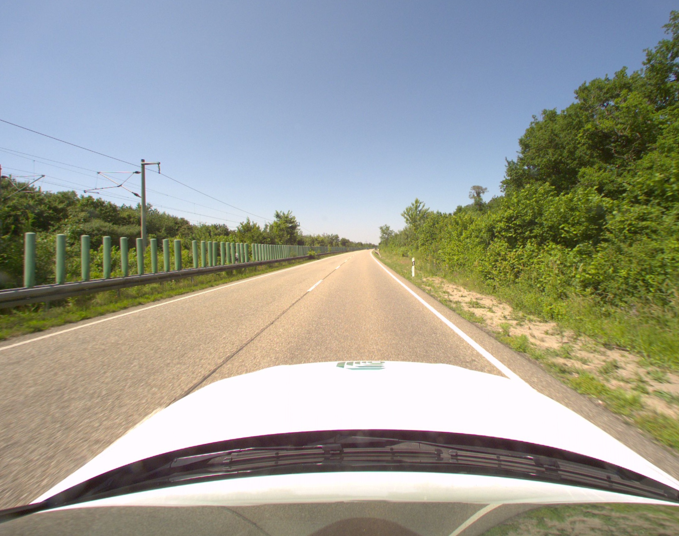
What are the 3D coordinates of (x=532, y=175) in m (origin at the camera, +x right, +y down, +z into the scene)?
(20.50, -9.65, 29.97)

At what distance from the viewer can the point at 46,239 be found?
10397mm

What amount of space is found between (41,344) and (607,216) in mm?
11242

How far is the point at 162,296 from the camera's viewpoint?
986 centimetres

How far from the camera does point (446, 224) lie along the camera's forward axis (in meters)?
24.3

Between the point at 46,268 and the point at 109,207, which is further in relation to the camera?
the point at 109,207

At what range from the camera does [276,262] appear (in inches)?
1067

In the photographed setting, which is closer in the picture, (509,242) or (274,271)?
(509,242)

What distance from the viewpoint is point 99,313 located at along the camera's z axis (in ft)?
24.5

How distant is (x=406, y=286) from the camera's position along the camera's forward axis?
11.9 meters

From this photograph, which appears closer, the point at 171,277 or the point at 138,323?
the point at 138,323

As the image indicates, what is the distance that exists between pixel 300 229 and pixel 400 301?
142ft

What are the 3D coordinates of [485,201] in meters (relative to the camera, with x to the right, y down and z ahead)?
(35.31, -15.77, 69.13)

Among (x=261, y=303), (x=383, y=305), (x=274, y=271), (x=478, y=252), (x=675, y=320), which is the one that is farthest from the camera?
(x=274, y=271)

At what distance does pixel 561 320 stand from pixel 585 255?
7.40ft

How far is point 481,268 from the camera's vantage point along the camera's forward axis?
1254 centimetres

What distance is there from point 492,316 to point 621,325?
2.35m

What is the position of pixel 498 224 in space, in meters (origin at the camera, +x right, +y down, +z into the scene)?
(6.64, -1.80, 12.02)

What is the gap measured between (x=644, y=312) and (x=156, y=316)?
9330mm

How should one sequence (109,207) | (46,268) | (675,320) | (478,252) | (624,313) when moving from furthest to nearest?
(109,207) → (478,252) → (46,268) → (624,313) → (675,320)

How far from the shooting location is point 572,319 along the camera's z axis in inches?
242

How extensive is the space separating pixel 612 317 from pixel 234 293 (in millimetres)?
10158

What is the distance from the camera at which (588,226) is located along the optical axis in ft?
23.7
